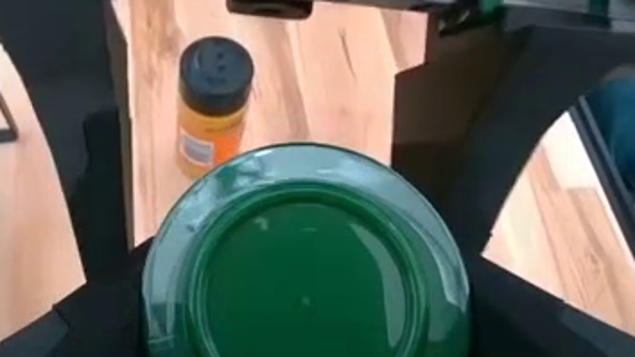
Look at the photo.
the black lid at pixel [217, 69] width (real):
42 mm.
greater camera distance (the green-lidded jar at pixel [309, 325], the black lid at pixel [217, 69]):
The black lid.
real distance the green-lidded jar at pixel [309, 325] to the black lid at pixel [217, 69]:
278 mm.
